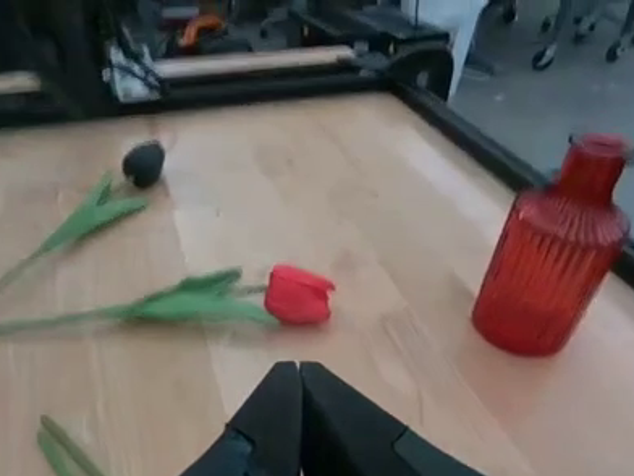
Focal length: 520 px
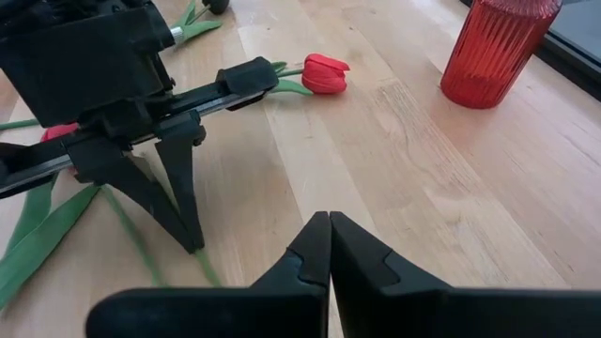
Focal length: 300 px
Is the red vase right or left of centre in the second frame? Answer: Right.
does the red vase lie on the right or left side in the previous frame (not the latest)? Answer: Right.
